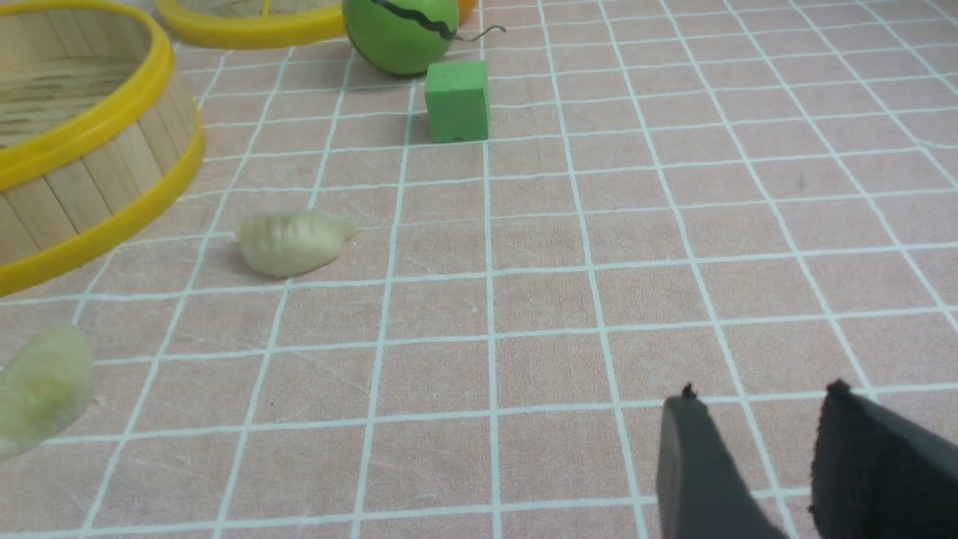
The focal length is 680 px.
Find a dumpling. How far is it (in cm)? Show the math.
Pixel: (292, 240)
Edge pixels: (239, 248), (353, 238)
Size in the image = √((353 − 239)² + (248 − 238)²) = 114 px
Physical size ≈ 5.4 cm
Depth = focal length × physical size ÷ size in the image = 680 × 5.4 ÷ 114 = 32.2 cm
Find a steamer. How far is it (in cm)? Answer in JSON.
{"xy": [98, 173], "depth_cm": 33.4}
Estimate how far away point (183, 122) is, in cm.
38.7
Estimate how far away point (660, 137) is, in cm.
39.7
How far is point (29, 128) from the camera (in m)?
0.397
